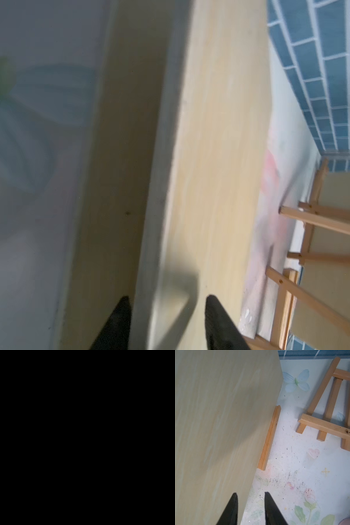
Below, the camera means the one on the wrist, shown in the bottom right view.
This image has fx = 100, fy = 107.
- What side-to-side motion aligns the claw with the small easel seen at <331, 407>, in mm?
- 285 millimeters to the right
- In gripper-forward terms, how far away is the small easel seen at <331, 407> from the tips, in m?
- roughly 0.294 meters
